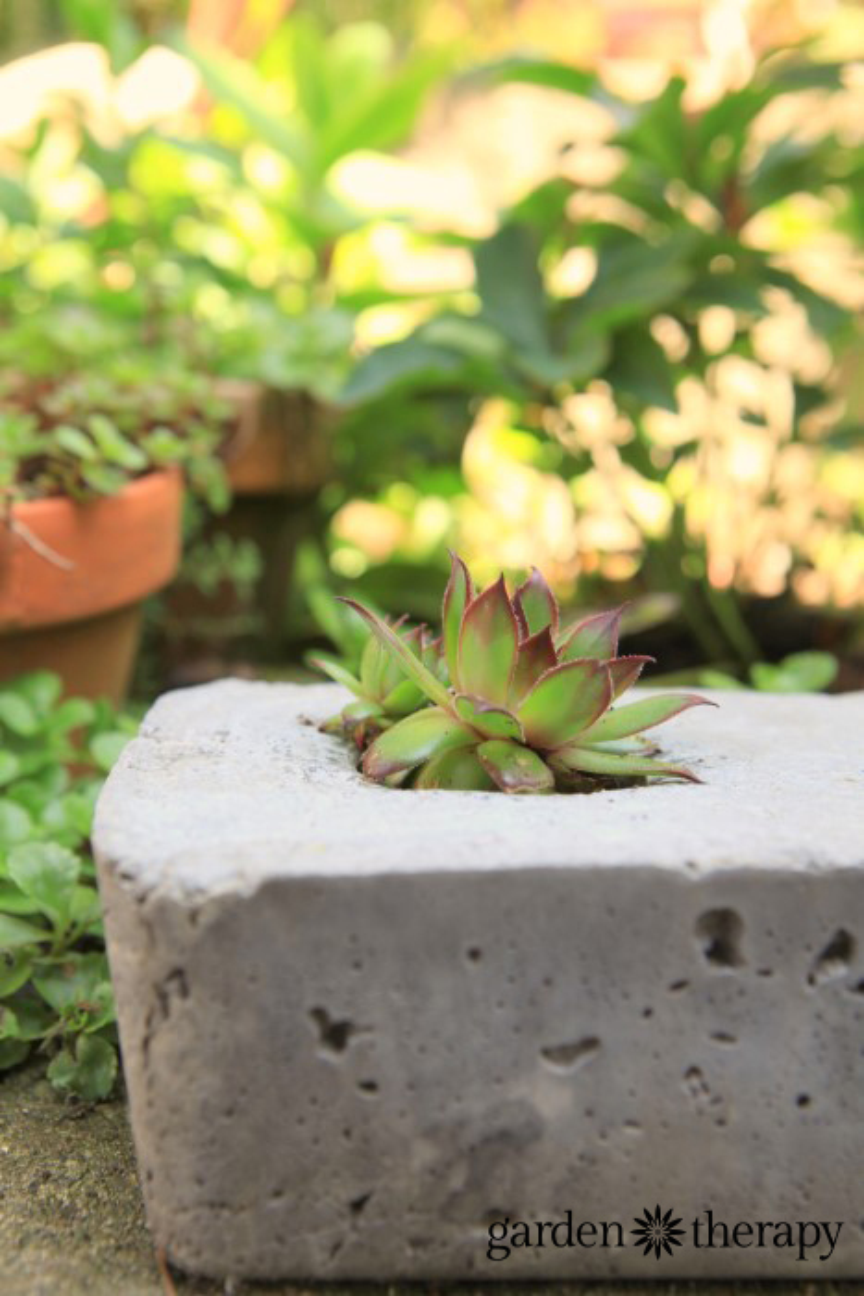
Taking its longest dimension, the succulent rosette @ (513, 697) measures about 80 mm.
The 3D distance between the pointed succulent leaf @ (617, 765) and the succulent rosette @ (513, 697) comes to 27 mm.
